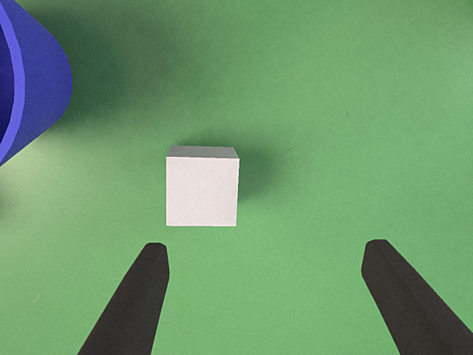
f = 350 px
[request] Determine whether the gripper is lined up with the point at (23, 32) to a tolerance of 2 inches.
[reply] no
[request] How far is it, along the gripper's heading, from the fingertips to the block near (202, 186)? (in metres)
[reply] roughly 0.050 metres
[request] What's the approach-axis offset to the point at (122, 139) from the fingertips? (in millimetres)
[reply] roughly 84 millimetres
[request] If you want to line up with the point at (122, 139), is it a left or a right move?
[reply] left
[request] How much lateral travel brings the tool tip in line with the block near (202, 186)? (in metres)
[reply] left: 0.026 metres
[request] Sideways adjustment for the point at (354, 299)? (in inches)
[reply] right: 2.7 inches
